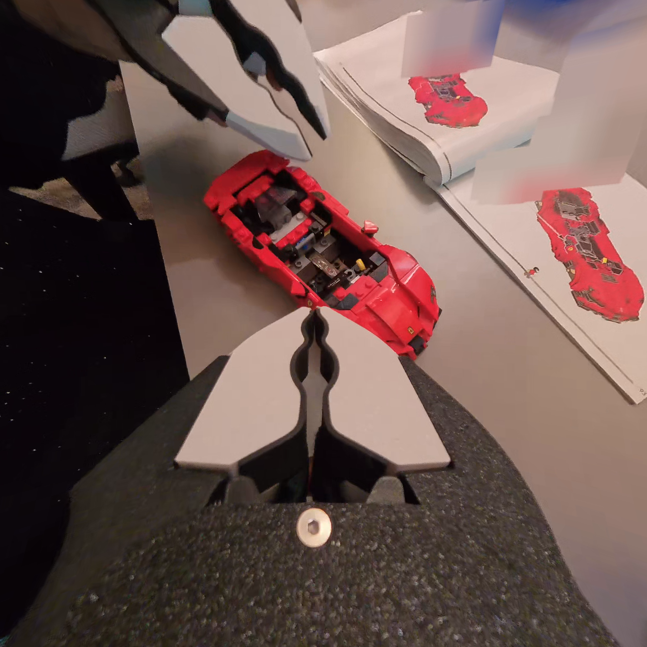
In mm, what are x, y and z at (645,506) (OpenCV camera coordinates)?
(165, 94, 148)

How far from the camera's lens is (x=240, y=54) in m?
0.184

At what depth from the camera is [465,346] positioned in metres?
0.181

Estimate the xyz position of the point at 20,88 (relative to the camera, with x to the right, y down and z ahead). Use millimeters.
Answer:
(-216, -167, 205)

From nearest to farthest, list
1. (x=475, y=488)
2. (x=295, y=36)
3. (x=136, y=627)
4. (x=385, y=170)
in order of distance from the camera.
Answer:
(x=136, y=627) < (x=475, y=488) < (x=295, y=36) < (x=385, y=170)

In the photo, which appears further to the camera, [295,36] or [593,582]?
[295,36]

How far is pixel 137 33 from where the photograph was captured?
138 mm

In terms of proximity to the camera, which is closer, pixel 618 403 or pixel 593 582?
pixel 593 582

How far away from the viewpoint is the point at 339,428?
72 millimetres

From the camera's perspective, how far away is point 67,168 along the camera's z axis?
29.5 cm

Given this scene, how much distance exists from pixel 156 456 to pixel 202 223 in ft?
0.654

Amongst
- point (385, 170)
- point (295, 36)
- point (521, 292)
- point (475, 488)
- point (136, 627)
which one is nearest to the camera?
point (136, 627)

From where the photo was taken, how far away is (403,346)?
159 millimetres

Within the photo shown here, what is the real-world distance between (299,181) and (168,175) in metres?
0.127

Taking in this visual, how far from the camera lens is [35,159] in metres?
0.258

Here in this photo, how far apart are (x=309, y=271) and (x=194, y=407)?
0.123 m

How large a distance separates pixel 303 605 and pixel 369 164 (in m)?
0.260

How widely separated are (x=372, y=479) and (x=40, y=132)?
358 mm

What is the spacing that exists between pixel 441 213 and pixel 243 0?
0.551 feet

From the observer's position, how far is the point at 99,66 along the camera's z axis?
0.221 m

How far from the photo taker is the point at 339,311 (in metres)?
0.162

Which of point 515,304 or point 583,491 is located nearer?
point 583,491

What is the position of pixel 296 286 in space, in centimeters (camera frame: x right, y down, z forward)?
(-1.6, -2.1, 16.6)
